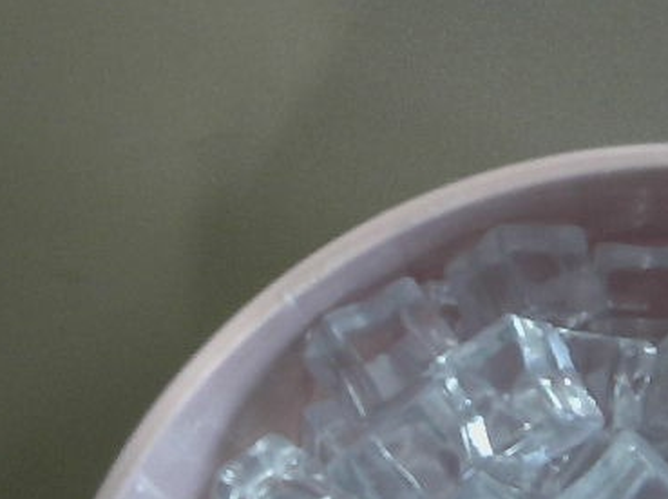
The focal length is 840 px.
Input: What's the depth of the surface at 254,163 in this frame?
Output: 223 mm
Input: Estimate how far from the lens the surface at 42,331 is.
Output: 231 mm
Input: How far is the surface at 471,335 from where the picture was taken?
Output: 174 mm
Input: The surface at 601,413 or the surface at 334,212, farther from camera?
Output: The surface at 334,212
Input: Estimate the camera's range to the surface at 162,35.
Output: 222 mm
